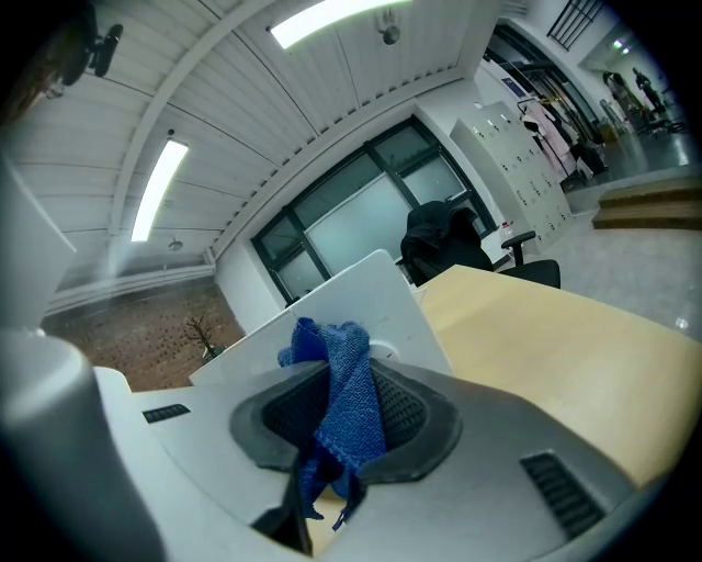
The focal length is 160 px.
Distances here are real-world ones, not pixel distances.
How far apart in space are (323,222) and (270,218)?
1019mm

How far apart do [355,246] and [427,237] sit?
1.795 metres

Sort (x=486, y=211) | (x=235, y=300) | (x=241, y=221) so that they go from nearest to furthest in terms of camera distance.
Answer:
(x=486, y=211), (x=241, y=221), (x=235, y=300)

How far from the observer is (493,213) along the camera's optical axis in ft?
6.097

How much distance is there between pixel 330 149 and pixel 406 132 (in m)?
1.315

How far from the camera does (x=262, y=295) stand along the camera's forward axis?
8.927 feet

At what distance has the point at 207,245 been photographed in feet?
8.481

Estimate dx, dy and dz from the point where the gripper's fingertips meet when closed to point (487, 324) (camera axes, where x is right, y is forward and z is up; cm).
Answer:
(31.9, 19.4, -4.9)

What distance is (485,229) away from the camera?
210.2 centimetres

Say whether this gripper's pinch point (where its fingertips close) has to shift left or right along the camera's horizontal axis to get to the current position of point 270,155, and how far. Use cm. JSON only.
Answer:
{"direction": "left", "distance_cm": 104.5}

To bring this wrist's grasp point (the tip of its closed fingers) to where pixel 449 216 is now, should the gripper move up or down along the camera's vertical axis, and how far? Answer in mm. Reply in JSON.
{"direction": "up", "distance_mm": 455}

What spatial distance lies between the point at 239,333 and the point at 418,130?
4.890 m

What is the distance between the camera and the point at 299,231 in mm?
2684

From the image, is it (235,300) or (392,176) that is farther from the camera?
(235,300)

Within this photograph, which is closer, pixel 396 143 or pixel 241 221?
pixel 396 143

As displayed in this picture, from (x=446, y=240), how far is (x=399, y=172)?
1.850m

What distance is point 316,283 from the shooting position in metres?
2.841

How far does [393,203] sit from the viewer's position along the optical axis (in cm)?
235.7

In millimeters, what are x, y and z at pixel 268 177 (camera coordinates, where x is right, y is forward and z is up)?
(-1235, 2185, 1571)

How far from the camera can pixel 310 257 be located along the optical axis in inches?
106.22

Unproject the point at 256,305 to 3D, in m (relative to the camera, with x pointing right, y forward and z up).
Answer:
(-1.689, 2.799, -0.492)

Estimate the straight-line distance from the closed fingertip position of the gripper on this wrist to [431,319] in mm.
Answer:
464

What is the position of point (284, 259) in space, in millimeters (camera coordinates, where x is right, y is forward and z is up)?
(-1152, 2886, 350)

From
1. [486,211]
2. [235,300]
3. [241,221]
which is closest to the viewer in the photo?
[486,211]

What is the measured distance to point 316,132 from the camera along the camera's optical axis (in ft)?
6.131

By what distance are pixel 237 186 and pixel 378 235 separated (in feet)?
7.328
